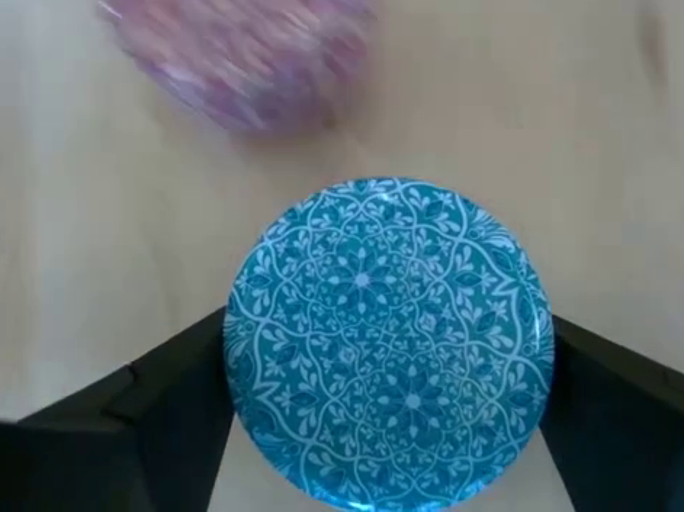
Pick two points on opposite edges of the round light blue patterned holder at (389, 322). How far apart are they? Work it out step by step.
True span ≈ 5.8 cm
Edge pixels: (225, 343), (552, 343)
Apparent span = 552 − 225 = 327 px
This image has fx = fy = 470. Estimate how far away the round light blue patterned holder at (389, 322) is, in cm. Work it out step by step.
Depth = focal length × true span / apparent span = 470 × 5.8 / 327 = 8.3 cm
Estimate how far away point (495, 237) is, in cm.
8.5
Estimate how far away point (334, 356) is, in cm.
8.3
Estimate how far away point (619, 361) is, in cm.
7.7
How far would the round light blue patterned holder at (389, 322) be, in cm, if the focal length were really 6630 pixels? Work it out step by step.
Depth = focal length × true span / apparent span = 6630 × 5.8 / 327 = 117.6 cm
